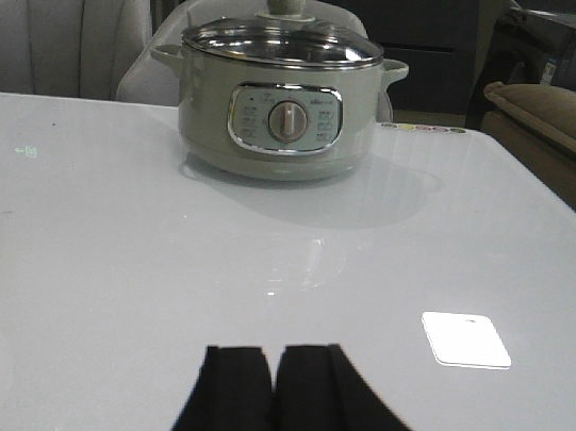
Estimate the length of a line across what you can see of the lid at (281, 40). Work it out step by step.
True size ≈ 23.8 cm
Edges: (182, 34), (380, 46)
Size in pixels = √((380 - 182)² + (46 - 34)²) = 198 px
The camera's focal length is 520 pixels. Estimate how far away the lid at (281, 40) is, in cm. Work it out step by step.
Depth = focal length · true size / size in pixels = 520 · 23.8 / 198 = 62.5 cm
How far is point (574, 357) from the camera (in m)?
0.394
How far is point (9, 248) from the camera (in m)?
0.459
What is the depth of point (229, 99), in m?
0.559
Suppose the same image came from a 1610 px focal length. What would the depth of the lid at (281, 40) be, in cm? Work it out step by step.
Depth = focal length · true size / size in pixels = 1610 · 23.8 / 198 = 193.5 cm
